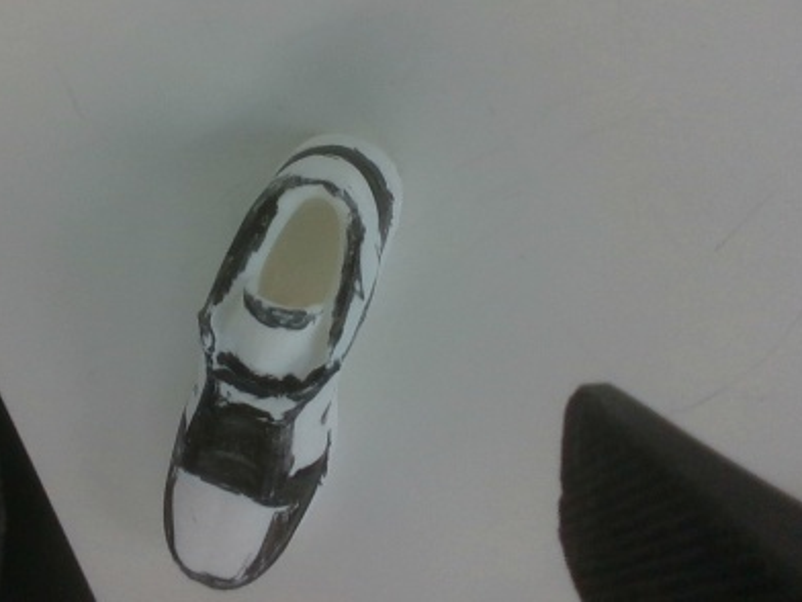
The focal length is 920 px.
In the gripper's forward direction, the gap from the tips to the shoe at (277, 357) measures 5.4 in.
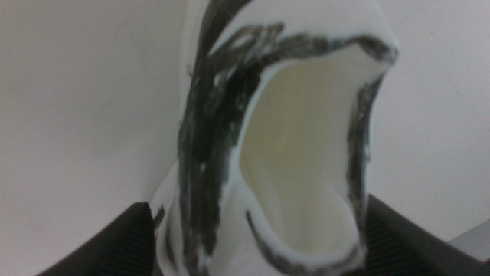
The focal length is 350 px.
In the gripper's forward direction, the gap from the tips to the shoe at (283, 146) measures 0.4 in.
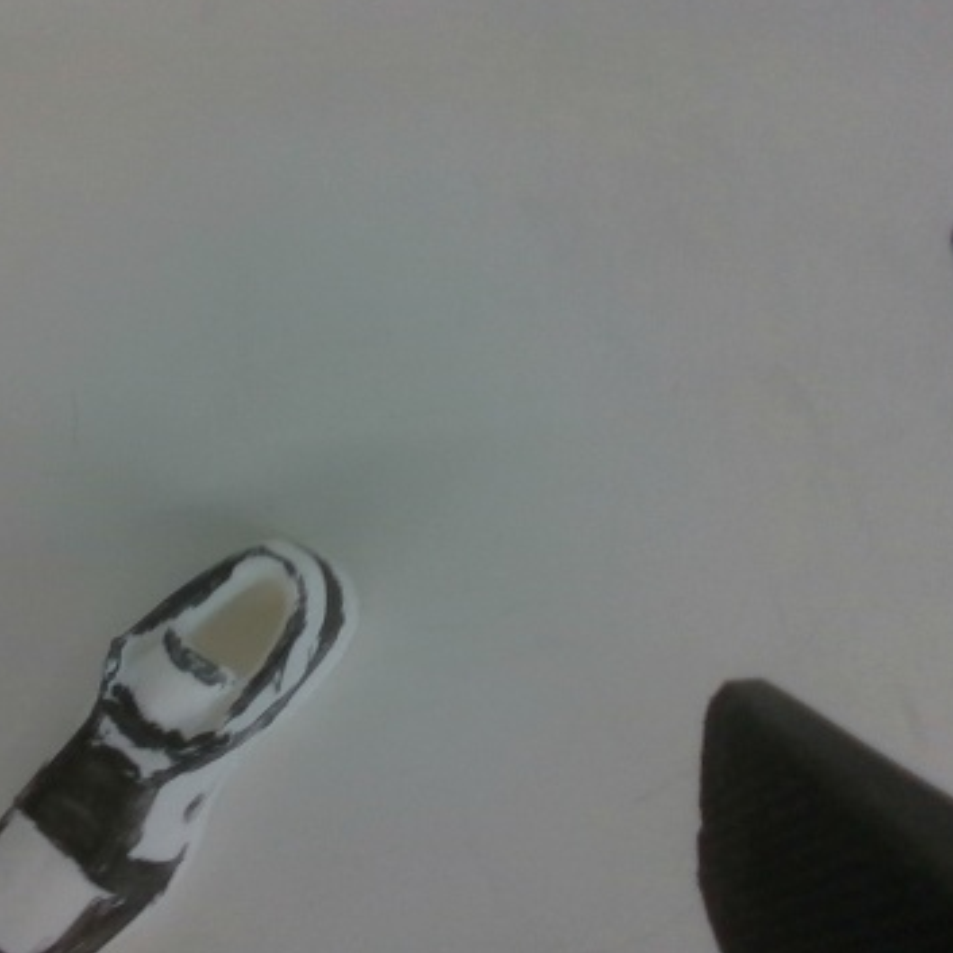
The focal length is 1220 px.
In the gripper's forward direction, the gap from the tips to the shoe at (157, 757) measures 7.5 in.
